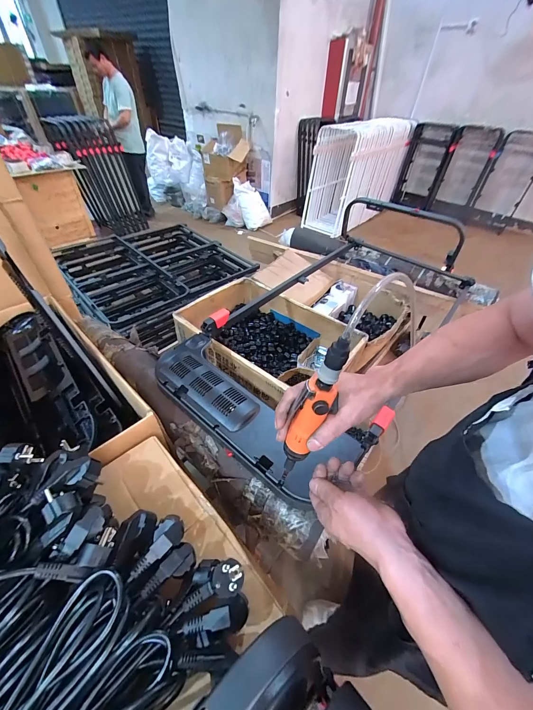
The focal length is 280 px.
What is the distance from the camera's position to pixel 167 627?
0.306 metres

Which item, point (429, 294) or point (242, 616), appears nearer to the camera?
point (242, 616)

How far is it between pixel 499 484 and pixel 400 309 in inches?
37.17

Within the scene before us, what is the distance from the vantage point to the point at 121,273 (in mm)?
1881

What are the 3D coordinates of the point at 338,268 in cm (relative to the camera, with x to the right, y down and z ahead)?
(29.7, -35.8, 117.1)

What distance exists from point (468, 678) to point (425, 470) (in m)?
0.178

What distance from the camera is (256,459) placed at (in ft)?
1.665

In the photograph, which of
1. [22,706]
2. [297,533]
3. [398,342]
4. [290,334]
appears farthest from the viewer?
[398,342]

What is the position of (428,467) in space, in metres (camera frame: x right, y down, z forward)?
(0.203, 0.141, 0.357)

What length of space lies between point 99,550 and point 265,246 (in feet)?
4.136

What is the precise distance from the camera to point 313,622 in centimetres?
97.6

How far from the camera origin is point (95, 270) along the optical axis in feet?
6.880

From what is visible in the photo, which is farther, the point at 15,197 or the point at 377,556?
the point at 15,197

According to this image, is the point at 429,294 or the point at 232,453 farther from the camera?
the point at 429,294

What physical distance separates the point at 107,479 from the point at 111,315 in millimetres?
1680

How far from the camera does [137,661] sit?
0.292 m

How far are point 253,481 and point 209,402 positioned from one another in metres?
0.173

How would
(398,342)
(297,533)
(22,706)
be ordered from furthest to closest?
(398,342) > (297,533) > (22,706)

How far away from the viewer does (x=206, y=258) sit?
2176 mm

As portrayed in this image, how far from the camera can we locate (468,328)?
1.379 feet

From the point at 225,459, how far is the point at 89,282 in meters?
1.719

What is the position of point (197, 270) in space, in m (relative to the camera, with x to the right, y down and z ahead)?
(-0.546, -0.665, 2.237)

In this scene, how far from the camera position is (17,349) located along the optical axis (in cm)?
69.2
